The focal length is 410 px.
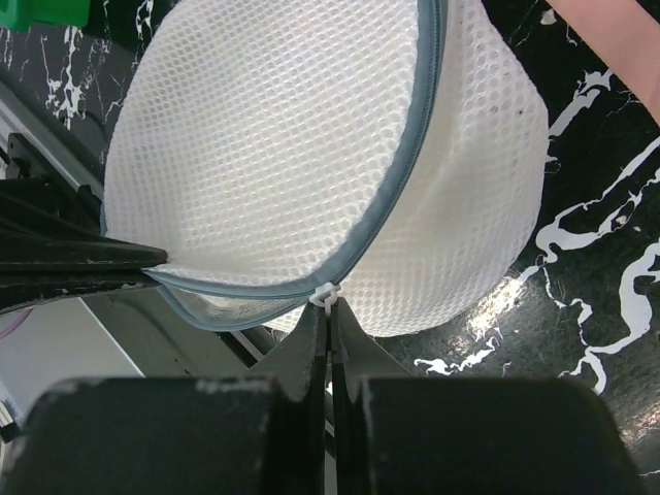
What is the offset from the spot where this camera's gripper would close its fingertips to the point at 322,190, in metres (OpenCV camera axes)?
(-0.002, -0.040, -0.012)

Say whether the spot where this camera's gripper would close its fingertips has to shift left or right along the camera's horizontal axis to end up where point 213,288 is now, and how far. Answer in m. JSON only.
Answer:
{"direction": "left", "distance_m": 0.040}

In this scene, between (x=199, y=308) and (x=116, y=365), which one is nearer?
(x=199, y=308)

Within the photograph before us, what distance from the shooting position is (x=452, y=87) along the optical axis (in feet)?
0.411

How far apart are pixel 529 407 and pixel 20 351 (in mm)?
752

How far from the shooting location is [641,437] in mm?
194

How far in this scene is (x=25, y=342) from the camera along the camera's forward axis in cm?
57.6

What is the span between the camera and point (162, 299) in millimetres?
375

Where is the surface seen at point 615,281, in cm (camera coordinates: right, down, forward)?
(13.1, 1.4, 18.7)

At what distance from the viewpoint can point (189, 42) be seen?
16.7cm

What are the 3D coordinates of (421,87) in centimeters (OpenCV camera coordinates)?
(2.7, -5.2, 12.6)

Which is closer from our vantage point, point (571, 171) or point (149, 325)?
point (571, 171)

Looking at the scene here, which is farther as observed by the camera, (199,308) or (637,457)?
(637,457)

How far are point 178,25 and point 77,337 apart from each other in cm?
44.3

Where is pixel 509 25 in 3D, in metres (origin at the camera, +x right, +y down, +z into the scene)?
(0.083, -0.106, 0.188)

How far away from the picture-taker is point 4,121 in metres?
0.466

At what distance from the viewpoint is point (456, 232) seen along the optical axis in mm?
140

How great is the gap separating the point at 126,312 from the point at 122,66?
0.232 m

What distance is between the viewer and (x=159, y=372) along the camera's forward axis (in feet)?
1.308

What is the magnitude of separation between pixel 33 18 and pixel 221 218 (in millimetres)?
297

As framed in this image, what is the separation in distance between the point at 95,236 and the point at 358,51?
4.56 inches

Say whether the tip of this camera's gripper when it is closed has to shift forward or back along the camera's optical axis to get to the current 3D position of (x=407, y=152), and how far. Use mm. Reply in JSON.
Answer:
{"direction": "back", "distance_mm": 24}

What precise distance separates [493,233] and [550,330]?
0.093 metres

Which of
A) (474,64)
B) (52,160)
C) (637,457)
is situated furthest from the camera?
(52,160)

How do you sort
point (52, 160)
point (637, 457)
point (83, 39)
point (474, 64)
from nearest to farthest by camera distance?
point (474, 64) → point (637, 457) → point (83, 39) → point (52, 160)

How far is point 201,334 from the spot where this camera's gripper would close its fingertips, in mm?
241

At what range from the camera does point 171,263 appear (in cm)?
15.5
